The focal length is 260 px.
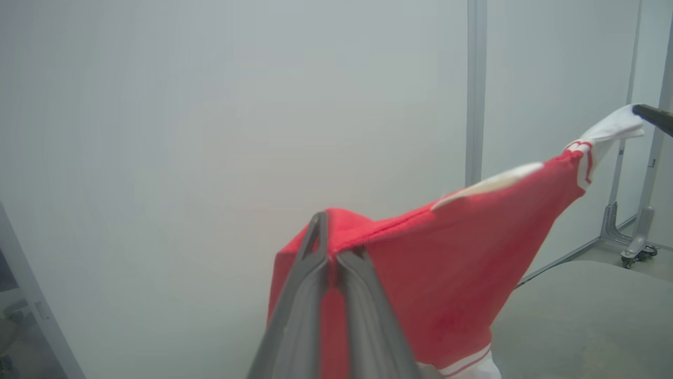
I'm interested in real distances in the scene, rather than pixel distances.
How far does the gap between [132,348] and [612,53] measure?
5.463 feet

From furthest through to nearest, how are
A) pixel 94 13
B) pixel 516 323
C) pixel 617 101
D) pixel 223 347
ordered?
pixel 617 101
pixel 223 347
pixel 516 323
pixel 94 13

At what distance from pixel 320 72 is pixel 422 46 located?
0.862 ft

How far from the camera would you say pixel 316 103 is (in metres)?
0.495

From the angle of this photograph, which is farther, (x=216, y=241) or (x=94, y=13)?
(x=216, y=241)

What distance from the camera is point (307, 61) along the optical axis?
1.552ft

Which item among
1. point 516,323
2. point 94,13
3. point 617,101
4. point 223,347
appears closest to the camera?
point 94,13

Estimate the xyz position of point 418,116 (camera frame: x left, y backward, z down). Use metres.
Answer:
(-0.198, -0.610, -0.155)

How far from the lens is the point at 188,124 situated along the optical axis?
1.337 ft

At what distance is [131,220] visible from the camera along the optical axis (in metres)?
0.400

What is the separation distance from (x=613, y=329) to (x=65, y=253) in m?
0.863

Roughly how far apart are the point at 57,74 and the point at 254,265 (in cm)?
41.3

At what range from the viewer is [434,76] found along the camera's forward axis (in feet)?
2.002

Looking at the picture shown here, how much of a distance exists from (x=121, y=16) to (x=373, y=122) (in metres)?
0.446

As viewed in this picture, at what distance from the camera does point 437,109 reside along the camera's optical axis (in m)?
0.631

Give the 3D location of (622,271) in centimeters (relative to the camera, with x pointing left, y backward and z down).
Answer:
(-63.6, -53.5, 19.6)

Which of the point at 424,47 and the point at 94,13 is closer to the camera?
the point at 94,13

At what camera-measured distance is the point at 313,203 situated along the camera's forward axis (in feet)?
1.748

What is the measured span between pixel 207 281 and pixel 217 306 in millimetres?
58

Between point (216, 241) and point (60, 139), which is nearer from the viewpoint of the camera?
point (60, 139)

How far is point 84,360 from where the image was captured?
41.6 cm

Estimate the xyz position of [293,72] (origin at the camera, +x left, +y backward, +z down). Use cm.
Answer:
(7.3, -46.6, -19.8)

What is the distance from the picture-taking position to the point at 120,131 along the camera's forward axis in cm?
37.1
